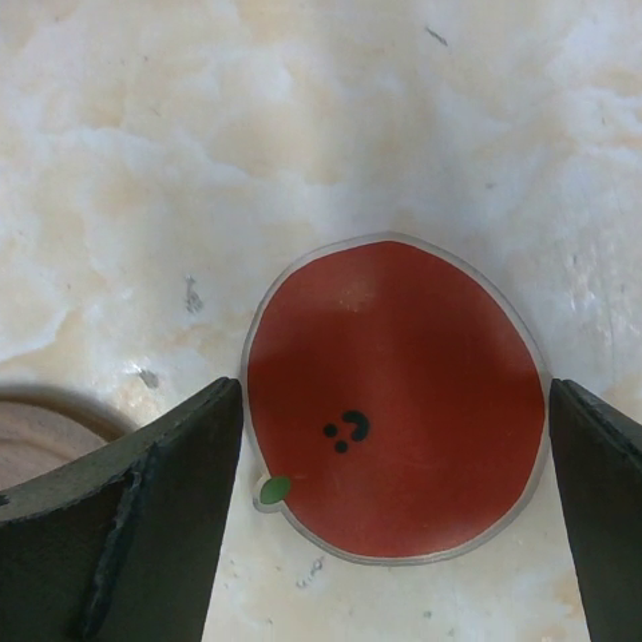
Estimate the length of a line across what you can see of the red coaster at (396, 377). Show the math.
True size ≈ 8.7 cm
Edges: (394, 237), (394, 562)
Size in pixels = 562 − 237 = 325 px
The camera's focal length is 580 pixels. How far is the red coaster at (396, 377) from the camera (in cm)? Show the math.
Distance = focal length × true size / size in pixels = 580 × 8.7 / 325 = 15.5 cm
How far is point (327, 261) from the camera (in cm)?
14.9
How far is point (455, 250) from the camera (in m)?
0.15
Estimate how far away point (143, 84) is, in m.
0.15
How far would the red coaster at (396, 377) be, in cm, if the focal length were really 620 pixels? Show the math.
Distance = focal length × true size / size in pixels = 620 × 8.7 / 325 = 16.6 cm
